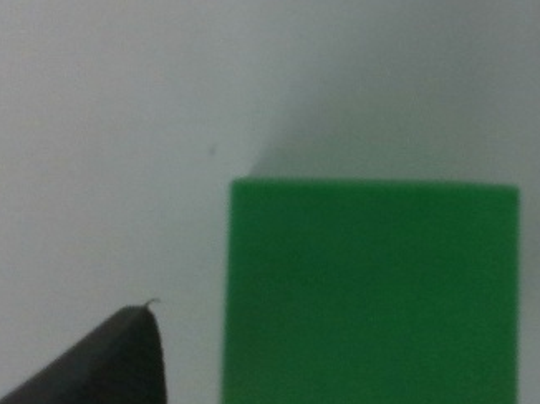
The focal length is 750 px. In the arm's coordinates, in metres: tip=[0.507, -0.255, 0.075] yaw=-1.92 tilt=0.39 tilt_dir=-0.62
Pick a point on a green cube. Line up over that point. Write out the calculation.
Green cube: at (373, 313)
Spot straight below the gripper: (388, 331)
Offset right in the image ≈ -0.002 m
Offset up in the image ≈ 0.003 m
Image right, in the arm's axes = (cos(yaw), sin(yaw)) = (cos(-1.92), sin(-1.92)) = (-0.342, -0.940)
Image up, in the arm's axes = (-sin(yaw), cos(yaw)) = (0.940, -0.342)
Move = offset right · image right + offset up · image up = -0.002 · (-0.342, -0.940) + 0.003 · (0.940, -0.342) = (0.004, 0.001) m
New position = tip + move = (0.507, -0.255) + (0.004, 0.001) = (0.511, -0.254) m
Distance to move = √(0.004² + 0.001²) = 0.004 m
Already lined up (within 0.02 m)? 0.004 < 0.02, so yes
